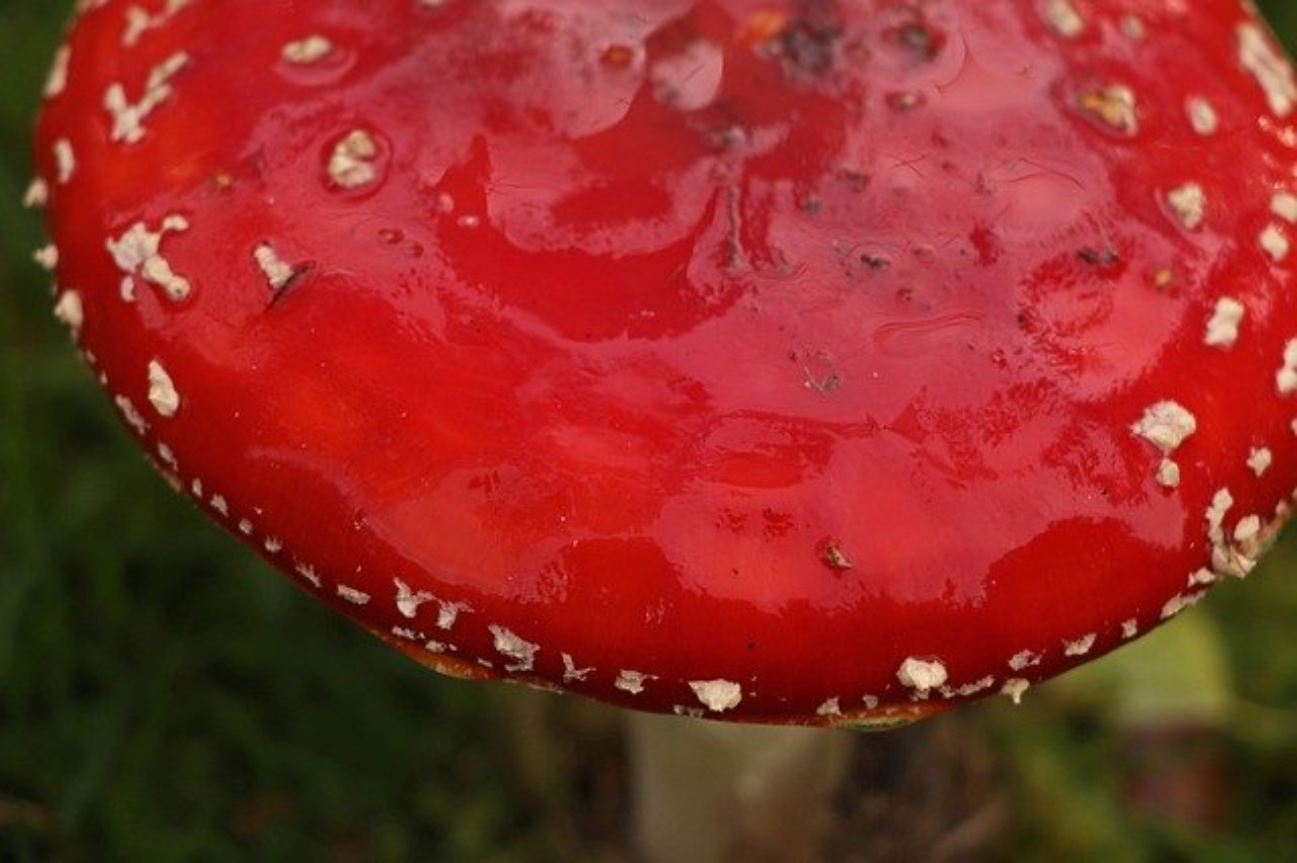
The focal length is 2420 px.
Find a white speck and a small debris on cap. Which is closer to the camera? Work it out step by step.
White speck: pixel (1221, 541), depth ≈ 23.0 cm
Small debris on cap: pixel (1267, 67), depth ≈ 25.6 cm
Depths: 23.0 < 25.6
Closer to the camera: white speck
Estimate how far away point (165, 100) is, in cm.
24.1
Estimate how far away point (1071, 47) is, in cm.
24.4
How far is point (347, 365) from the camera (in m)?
0.224
